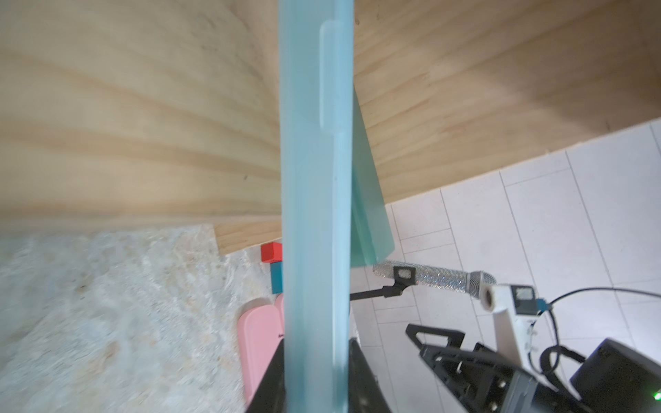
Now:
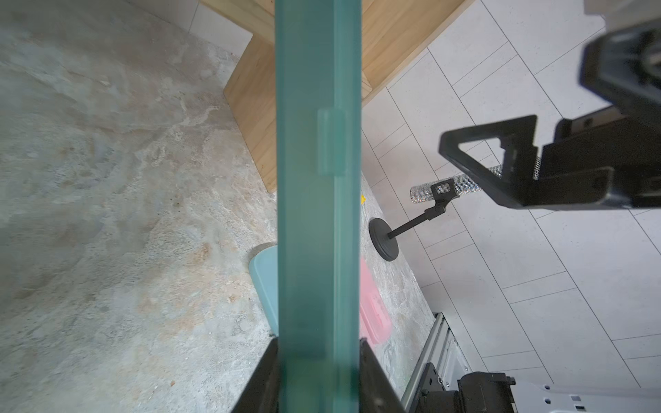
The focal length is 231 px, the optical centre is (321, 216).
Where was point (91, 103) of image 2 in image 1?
out of view
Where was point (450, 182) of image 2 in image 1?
[413, 270]
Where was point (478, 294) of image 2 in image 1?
[412, 367]
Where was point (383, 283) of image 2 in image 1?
hidden
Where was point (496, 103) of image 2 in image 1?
[468, 199]
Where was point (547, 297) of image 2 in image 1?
hidden
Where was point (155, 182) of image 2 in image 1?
[56, 261]
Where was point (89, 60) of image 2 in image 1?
out of view
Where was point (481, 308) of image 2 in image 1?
[412, 381]
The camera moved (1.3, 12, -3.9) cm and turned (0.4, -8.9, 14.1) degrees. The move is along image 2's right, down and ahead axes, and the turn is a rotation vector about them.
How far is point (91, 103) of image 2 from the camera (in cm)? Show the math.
Same point in image 1: out of view, so can't triangulate
Estimated depth ~ 24.8 cm
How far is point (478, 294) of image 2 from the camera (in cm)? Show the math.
Same point in image 1: (412, 367)
Lens distortion: small, but non-square pixels can throw off triangulation
Estimated depth ~ 64.0 cm
